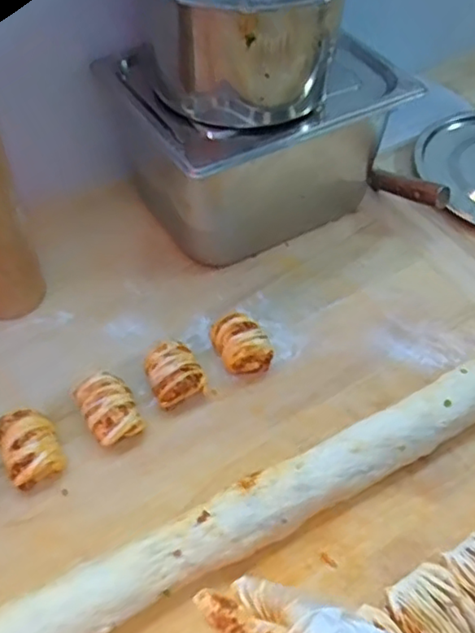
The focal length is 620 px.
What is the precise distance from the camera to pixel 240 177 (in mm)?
696

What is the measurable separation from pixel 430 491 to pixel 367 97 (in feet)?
1.530

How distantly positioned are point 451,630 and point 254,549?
0.169 metres

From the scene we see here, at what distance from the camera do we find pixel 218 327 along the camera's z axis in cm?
69.8

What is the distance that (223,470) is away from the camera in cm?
62.0

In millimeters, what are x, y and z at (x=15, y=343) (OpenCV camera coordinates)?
(-259, 31, 719)

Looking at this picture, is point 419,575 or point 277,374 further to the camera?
point 277,374

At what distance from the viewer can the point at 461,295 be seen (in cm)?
79.3

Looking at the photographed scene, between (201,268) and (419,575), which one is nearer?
(419,575)

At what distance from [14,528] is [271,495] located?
24.0 centimetres

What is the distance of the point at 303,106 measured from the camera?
0.739 meters

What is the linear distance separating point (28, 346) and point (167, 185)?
255 millimetres

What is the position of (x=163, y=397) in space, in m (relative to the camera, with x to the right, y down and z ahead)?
(-0.077, 0.084, 0.645)

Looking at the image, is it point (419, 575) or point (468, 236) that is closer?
point (419, 575)

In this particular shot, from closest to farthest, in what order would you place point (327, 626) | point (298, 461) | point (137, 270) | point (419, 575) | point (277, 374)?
1. point (327, 626)
2. point (419, 575)
3. point (298, 461)
4. point (277, 374)
5. point (137, 270)

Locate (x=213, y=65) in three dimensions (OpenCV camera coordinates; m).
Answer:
(-0.027, -0.277, 0.675)

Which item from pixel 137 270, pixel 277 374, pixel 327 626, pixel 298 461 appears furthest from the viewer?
pixel 137 270

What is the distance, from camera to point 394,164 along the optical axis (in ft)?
3.237

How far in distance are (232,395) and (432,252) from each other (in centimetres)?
36.0

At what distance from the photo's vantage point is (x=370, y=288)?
78.8 cm

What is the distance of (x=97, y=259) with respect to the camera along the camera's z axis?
2.628 ft

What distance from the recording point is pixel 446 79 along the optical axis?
121.8cm

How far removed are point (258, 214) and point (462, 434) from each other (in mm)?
340
